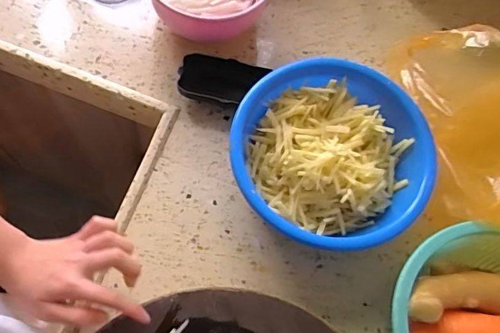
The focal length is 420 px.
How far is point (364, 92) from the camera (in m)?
0.40
